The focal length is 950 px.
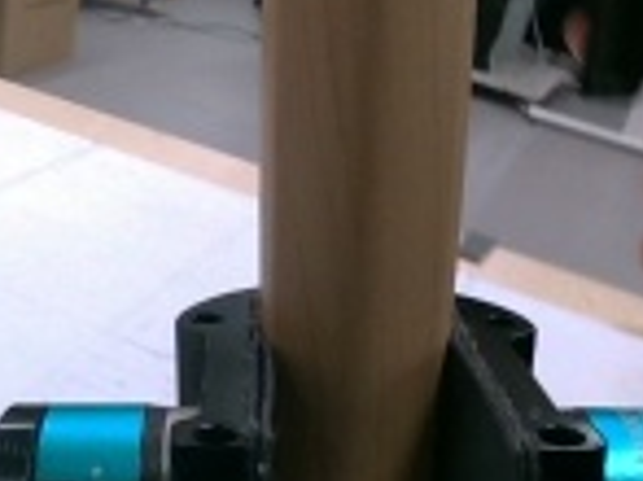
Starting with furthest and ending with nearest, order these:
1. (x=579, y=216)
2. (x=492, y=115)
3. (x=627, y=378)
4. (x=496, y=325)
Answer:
(x=492, y=115)
(x=579, y=216)
(x=627, y=378)
(x=496, y=325)

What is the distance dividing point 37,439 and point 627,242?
8.414 ft

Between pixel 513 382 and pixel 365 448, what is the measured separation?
17 millimetres

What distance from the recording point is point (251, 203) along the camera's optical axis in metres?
0.58

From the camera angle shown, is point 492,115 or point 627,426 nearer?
point 627,426

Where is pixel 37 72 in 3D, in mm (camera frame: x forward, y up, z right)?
(2736, 482, -821)

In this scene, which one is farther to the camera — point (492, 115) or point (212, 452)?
point (492, 115)

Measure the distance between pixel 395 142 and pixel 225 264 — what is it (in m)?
0.41

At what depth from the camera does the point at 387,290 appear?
0.09 m

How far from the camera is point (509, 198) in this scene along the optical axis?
8.574ft

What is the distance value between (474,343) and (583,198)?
2.75 metres

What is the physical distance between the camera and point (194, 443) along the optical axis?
77mm

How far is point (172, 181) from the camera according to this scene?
58.2 cm

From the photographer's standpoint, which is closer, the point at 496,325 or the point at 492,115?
the point at 496,325

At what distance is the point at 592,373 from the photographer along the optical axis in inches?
19.05

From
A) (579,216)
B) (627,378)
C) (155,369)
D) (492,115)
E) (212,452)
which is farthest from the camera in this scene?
(492,115)

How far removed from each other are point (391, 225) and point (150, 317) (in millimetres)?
356

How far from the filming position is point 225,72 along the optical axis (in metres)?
3.11

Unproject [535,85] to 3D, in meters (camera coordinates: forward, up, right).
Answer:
(3.572, 0.555, 0.770)

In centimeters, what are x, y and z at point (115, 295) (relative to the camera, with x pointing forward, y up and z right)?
(44.3, -2.6, -9.7)

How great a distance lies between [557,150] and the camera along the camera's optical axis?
123.77 inches

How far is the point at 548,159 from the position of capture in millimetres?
3022
